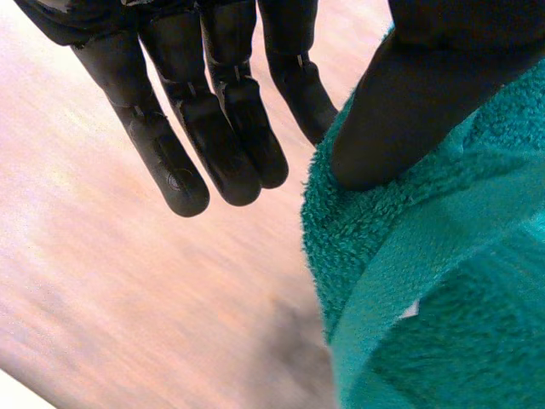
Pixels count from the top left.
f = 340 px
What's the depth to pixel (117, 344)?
51.4 centimeters
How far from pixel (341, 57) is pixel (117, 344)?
59.4 centimeters
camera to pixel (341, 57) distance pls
57.3 centimeters
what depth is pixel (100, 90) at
51.7 centimeters
